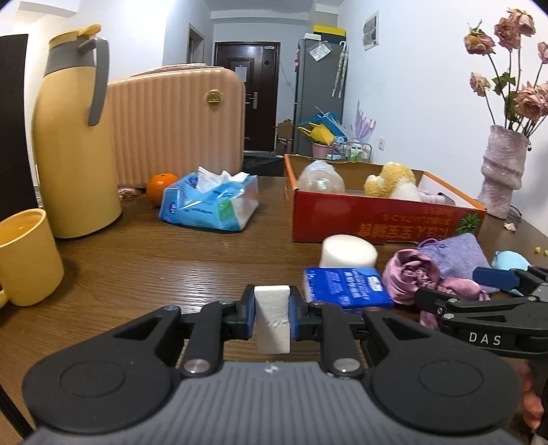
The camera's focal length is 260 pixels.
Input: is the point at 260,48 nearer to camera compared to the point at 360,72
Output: no
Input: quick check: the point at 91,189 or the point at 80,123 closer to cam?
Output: the point at 80,123
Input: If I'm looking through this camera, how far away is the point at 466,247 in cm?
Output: 25.7 cm
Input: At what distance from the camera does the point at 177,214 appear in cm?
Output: 34.1 cm
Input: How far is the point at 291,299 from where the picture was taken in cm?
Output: 12.3 cm
